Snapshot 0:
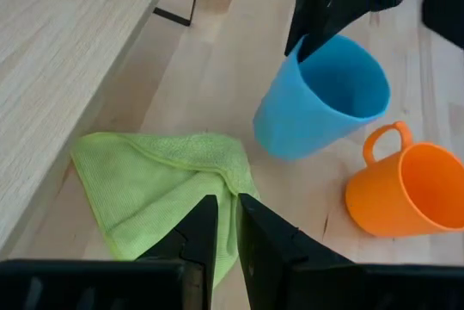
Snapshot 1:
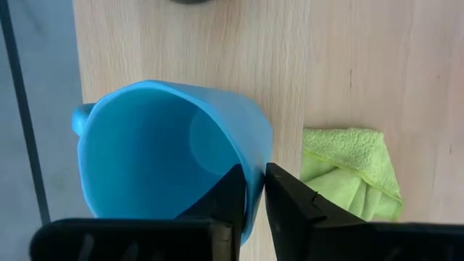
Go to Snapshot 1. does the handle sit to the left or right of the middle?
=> Left.
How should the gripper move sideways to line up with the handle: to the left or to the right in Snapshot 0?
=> Right.
